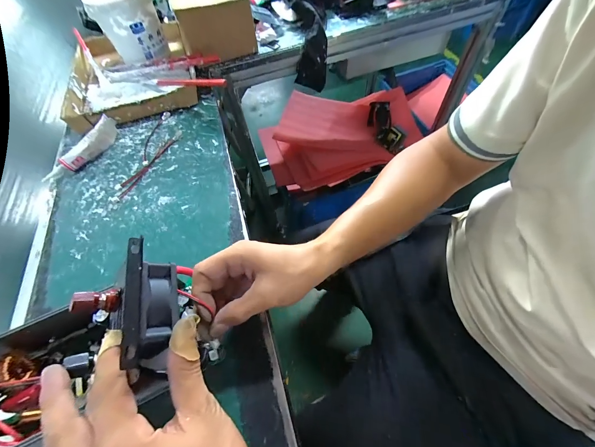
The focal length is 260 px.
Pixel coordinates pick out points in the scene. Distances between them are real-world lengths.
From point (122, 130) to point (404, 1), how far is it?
70.1 cm

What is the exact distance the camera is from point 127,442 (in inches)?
5.31

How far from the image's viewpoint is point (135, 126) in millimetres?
478

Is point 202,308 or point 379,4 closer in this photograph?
point 202,308

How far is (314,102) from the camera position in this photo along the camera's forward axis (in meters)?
1.108

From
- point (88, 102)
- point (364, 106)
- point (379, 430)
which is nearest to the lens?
point (379, 430)

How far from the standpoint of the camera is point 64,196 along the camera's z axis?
1.303ft

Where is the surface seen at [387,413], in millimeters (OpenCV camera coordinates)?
(131, 278, 376)

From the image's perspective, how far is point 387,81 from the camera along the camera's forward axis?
1.368m

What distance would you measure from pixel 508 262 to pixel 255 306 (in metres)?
0.284

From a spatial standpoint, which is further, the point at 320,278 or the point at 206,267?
the point at 320,278

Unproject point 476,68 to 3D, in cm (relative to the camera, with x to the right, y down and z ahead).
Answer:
(50.8, -44.0, 73.1)

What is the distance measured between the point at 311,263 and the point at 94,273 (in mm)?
283

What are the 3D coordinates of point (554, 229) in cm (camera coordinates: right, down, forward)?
(25.6, 0.6, 25.6)

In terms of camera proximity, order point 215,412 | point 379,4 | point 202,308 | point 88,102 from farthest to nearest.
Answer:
point 379,4 → point 88,102 → point 202,308 → point 215,412

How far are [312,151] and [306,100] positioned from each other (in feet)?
0.926

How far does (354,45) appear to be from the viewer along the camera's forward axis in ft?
1.995

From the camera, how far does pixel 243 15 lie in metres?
0.483

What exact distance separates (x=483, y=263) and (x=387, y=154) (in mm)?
678

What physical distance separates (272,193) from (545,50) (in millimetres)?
1141

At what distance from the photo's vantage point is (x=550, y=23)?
7.80 inches

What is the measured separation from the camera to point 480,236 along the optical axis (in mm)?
331

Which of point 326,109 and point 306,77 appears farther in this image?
point 326,109
